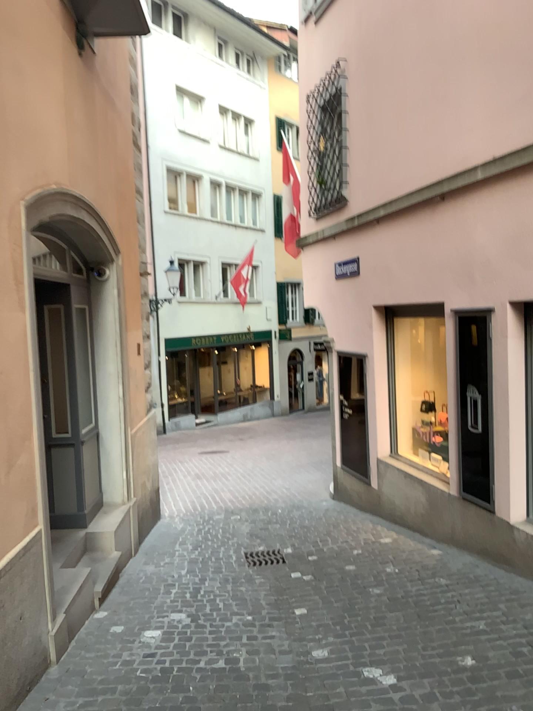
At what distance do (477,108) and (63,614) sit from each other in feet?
15.4

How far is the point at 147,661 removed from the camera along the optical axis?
3.44m

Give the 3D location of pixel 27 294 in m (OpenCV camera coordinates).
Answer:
(-1.29, -0.32, 3.21)

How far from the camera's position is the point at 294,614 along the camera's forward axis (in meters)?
4.09

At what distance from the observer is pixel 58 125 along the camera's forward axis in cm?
402

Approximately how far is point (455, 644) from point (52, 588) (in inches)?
95.3

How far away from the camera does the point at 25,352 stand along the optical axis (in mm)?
3213

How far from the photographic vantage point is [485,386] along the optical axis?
4.79m

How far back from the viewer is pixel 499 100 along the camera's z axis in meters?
4.48

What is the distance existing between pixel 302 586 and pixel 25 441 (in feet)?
8.22

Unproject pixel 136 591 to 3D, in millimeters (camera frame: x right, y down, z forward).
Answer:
(-1001, 1812, 4527)

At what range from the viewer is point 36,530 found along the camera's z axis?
127 inches

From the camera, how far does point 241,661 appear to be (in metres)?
3.42

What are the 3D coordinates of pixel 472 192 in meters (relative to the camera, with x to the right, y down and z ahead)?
(1.64, -1.30, 4.78)

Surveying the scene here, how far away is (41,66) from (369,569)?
4.38 metres

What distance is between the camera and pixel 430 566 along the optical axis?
15.9ft

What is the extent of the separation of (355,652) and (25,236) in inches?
118
